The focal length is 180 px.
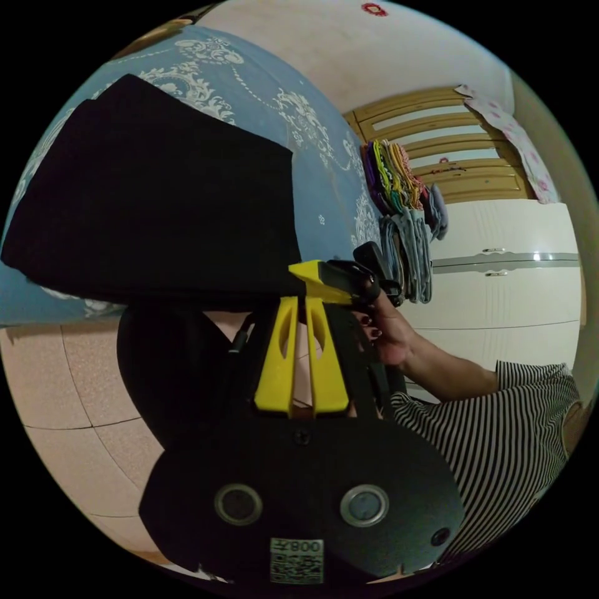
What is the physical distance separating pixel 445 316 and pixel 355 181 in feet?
5.503

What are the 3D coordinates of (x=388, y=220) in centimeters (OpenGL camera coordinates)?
(49.2, 48.5, -88.2)

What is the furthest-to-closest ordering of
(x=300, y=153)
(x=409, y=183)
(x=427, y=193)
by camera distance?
1. (x=427, y=193)
2. (x=409, y=183)
3. (x=300, y=153)

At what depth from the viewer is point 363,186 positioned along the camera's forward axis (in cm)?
77.8

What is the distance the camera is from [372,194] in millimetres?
839

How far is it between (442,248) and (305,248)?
1.816 metres

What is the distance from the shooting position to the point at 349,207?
0.602 metres

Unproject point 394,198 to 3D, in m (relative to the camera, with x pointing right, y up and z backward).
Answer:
(0.510, 0.598, -0.807)

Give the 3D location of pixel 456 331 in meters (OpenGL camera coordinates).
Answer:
(1.646, -0.287, -1.450)

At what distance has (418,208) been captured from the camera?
858 millimetres

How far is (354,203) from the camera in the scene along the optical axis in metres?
0.650

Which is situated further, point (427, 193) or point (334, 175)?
point (427, 193)

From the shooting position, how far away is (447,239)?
136.3 cm

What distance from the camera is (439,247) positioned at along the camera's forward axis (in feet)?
4.705

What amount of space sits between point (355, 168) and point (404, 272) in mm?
619

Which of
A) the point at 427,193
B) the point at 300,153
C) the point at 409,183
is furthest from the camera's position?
the point at 427,193

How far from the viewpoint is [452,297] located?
1.442 m

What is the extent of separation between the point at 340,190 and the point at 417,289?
657mm

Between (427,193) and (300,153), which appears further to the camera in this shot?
(427,193)

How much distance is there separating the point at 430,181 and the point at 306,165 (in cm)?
199.9

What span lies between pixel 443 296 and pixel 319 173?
5.914ft

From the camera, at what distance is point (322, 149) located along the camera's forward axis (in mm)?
493

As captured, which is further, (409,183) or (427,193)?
(427,193)
